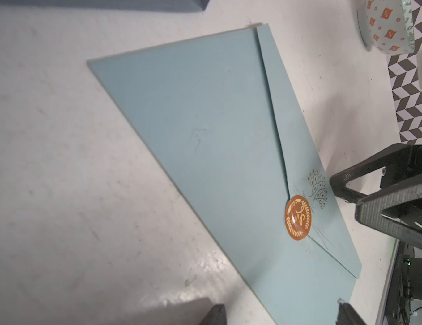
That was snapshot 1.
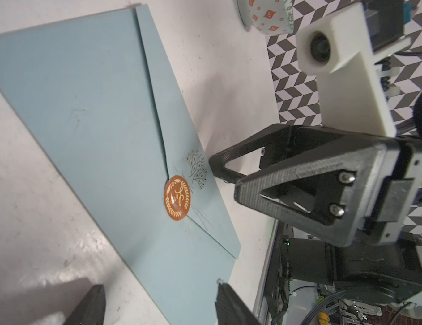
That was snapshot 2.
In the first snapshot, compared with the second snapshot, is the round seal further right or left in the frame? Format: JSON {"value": "right"}
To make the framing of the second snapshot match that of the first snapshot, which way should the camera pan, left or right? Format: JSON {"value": "left"}
